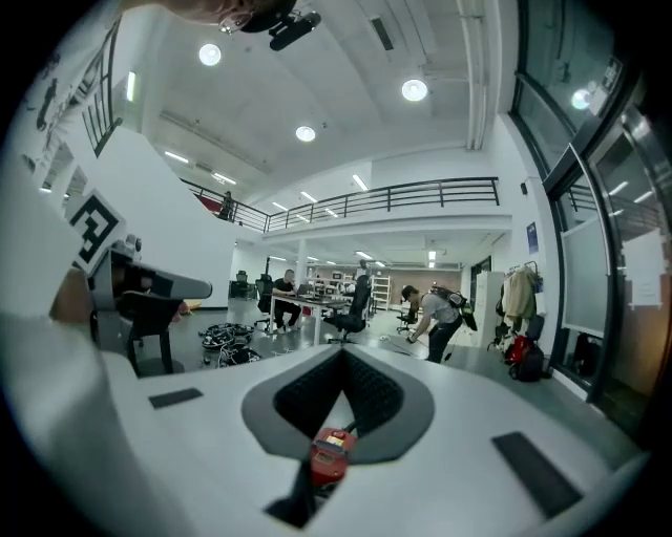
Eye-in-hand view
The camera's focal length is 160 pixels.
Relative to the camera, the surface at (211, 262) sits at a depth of three hundred forty-two centimetres.
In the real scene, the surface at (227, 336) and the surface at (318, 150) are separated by six hundred thirty-one centimetres, point to point.
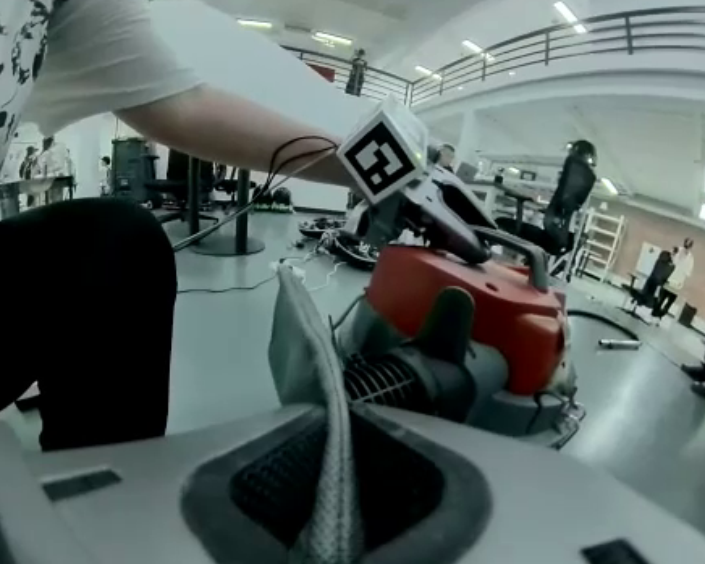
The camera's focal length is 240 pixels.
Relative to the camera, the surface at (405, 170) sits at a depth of twenty-one centimetres.
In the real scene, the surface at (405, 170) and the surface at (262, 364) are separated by sixty-four centimetres, point to point.
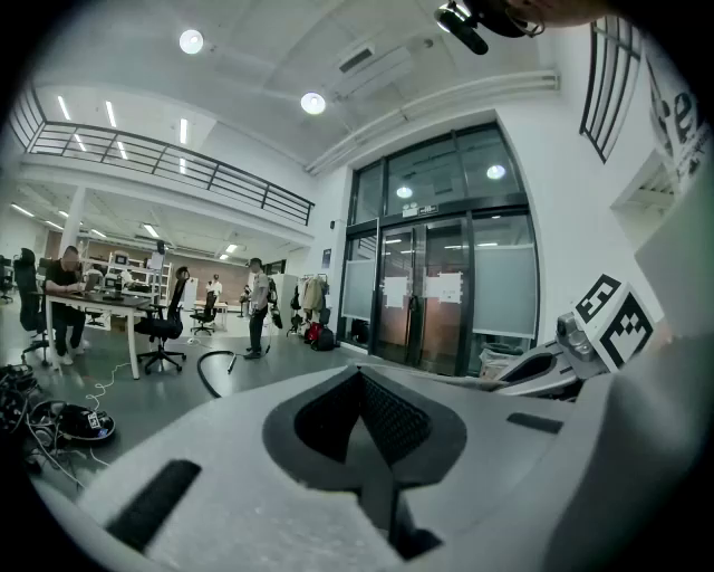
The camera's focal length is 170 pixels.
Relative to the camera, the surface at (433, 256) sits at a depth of two hundred sixty-one centimetres.
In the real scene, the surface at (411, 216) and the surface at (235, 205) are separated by three hundred fifty-seven centimetres, point to point.
